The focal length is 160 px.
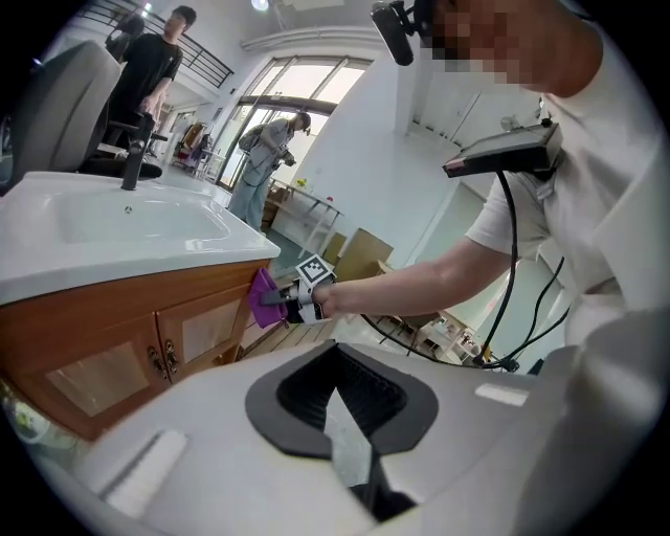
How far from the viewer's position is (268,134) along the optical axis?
4.215ft

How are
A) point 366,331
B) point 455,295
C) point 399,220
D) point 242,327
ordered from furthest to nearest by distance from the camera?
point 399,220 > point 366,331 > point 242,327 > point 455,295

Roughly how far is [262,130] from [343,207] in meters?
1.645

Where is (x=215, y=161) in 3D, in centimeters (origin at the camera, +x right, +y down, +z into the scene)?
(-356.6, -306.5, 348.5)

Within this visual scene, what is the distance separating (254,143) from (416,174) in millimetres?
2351

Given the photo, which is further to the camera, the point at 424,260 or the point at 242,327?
the point at 424,260

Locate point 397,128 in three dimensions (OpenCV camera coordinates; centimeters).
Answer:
(101.0, -226.4, 202.0)

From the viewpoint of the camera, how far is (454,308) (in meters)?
2.390

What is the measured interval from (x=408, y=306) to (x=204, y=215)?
604mm

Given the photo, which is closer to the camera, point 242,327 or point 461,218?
point 242,327

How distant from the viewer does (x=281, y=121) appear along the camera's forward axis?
50.03 inches

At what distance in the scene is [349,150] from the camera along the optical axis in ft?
7.856

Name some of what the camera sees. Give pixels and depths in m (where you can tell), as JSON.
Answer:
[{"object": "cabinet doors", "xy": [127, 340]}, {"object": "cloth", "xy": [263, 314], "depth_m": 0.363}]

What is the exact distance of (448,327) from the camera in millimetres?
2367

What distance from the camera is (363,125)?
7.405 feet

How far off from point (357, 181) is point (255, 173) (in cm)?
163.1

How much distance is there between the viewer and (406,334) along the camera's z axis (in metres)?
2.386

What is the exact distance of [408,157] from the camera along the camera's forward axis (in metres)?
2.189
